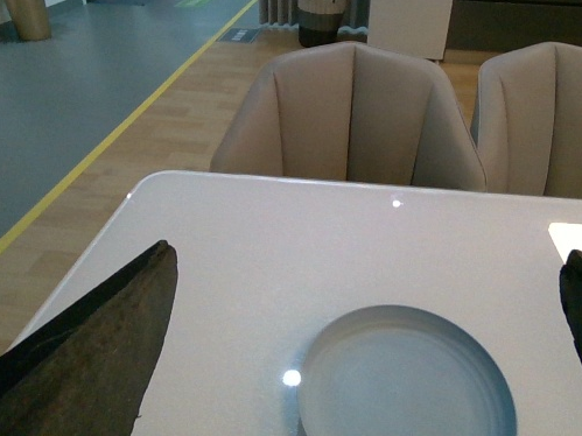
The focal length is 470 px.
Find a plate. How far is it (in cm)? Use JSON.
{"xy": [406, 371], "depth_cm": 46.1}
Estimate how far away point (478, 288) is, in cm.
56.9
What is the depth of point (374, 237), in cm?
66.1
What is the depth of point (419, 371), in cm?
46.2
